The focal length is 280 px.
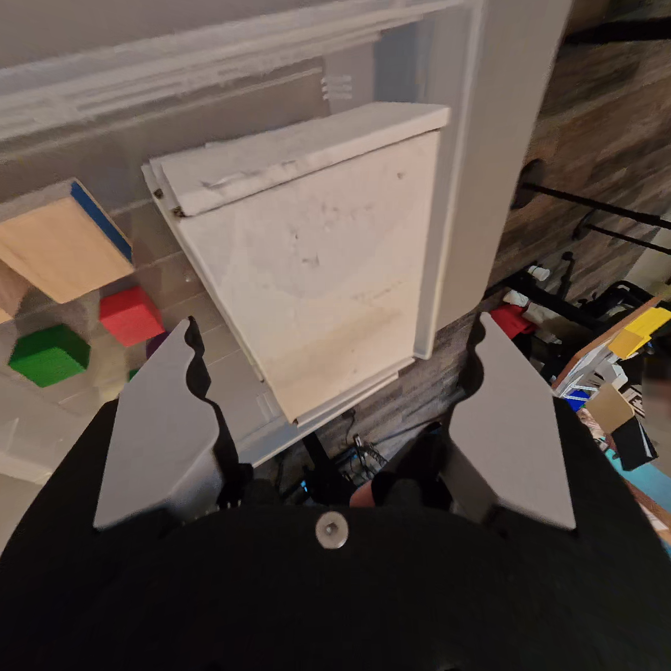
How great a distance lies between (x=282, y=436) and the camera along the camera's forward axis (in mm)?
221

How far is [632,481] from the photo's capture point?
442.3 centimetres

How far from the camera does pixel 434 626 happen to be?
3.9 centimetres

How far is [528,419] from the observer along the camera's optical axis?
75 millimetres

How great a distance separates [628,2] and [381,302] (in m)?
2.056

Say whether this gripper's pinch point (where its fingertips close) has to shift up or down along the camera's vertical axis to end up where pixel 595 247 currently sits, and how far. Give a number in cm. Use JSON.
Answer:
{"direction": "up", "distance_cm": 80.0}

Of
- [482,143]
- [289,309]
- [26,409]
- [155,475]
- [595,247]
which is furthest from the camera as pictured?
[595,247]

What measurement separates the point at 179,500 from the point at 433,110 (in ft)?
0.478

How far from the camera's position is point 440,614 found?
0.041m

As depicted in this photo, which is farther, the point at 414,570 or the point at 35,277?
the point at 35,277

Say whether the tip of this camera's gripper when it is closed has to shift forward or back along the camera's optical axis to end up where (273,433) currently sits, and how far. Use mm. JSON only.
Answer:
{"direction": "forward", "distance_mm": 72}

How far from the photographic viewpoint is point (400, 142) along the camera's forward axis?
0.107m

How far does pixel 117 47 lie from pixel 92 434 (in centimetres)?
17.1

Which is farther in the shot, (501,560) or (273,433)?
(273,433)

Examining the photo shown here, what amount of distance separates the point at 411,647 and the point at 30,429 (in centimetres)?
25.7

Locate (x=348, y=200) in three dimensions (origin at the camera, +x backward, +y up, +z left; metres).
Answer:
(-0.111, 0.053, -0.005)

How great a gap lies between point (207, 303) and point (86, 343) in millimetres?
82

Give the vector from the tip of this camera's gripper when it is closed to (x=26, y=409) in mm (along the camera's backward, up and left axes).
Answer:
(-35, -64, 207)

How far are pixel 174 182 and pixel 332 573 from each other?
0.111 m

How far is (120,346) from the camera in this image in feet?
0.685

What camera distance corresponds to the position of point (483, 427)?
7.3 cm

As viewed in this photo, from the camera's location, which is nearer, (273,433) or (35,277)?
(35,277)

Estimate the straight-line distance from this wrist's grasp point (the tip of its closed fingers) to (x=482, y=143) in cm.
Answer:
24.4

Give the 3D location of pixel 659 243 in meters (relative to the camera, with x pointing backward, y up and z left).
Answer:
(-3.412, 1.120, -3.933)

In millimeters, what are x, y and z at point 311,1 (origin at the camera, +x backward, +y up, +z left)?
(-152, 180, 13)

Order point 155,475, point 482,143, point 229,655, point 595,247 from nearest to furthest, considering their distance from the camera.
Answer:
point 229,655 → point 155,475 → point 482,143 → point 595,247

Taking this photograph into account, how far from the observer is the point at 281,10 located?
14.7 centimetres
